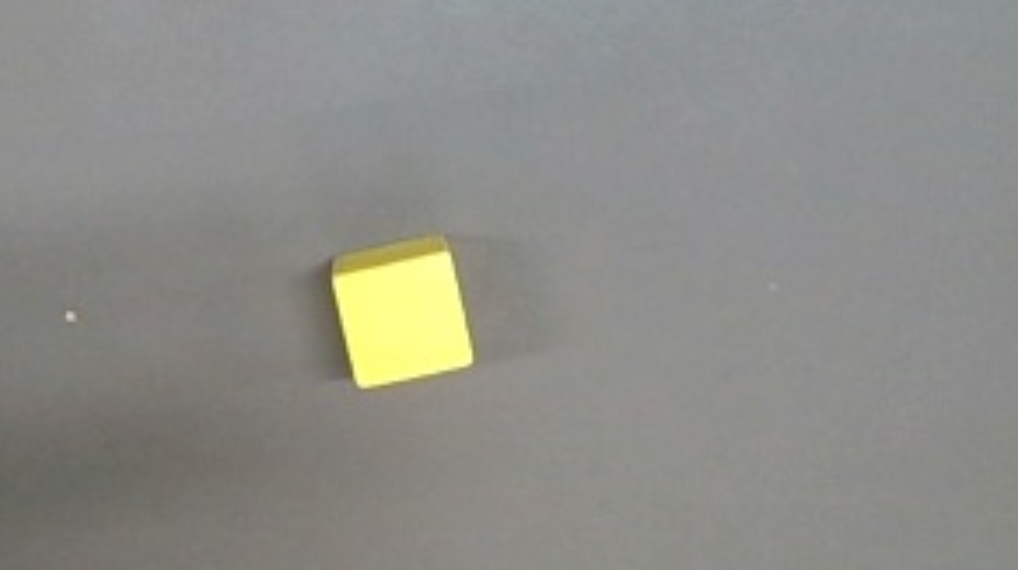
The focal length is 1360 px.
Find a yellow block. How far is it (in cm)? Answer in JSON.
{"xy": [400, 316], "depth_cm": 55.3}
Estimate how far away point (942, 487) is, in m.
0.601
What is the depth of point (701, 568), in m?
0.611
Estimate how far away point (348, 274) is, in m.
0.554
